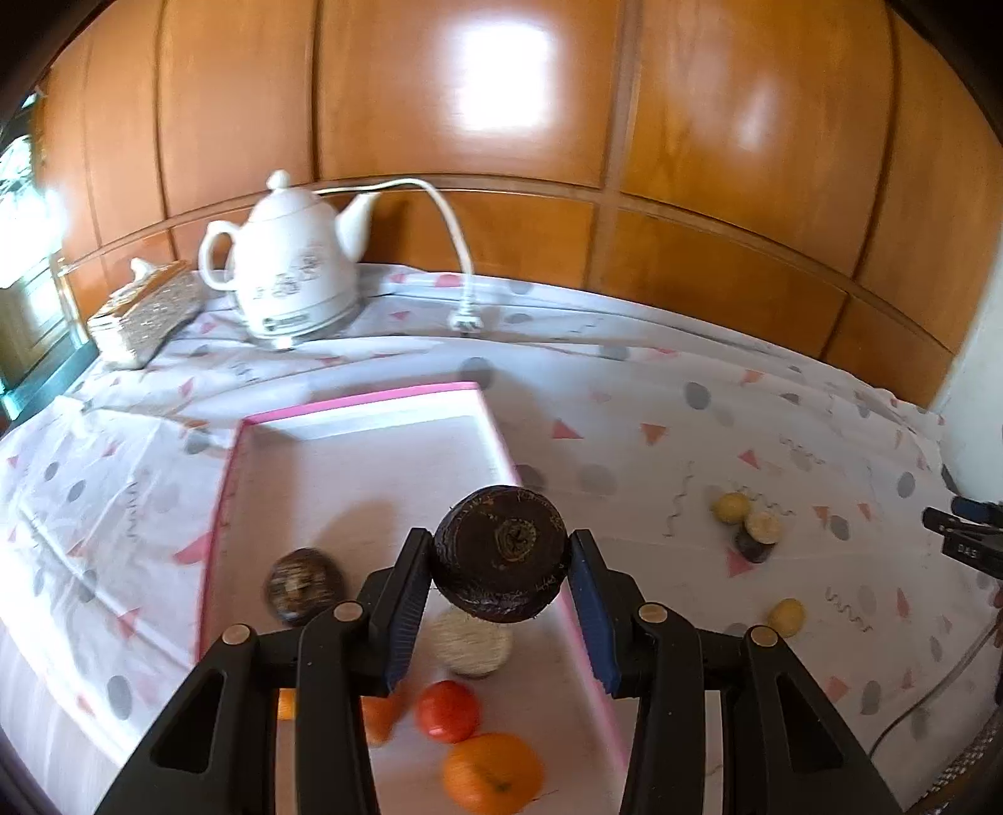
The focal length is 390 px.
(1) Which side of the white kettle near (298,252), right or left as the camera sees it, would you poke so that it slides farther from the dark round fruit near (503,547)?
Solution: right
(2) To slide the white kettle near (298,252) horizontally in the image until it touches the dark round fruit near (503,547), which way does the white kettle near (298,252) move, right or left?
Solution: right
